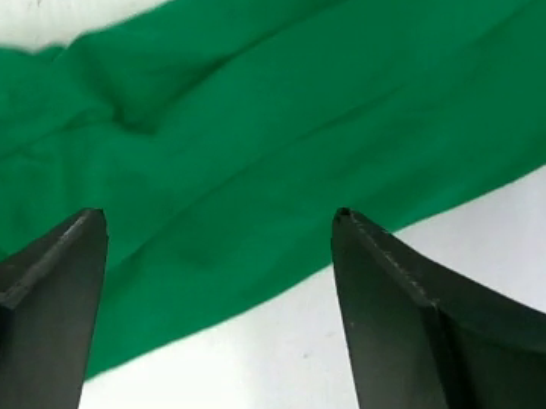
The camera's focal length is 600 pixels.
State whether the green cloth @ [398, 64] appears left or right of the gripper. right
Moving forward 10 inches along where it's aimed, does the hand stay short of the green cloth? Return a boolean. false
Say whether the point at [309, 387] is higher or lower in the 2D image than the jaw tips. lower
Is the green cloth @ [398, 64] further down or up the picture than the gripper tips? up
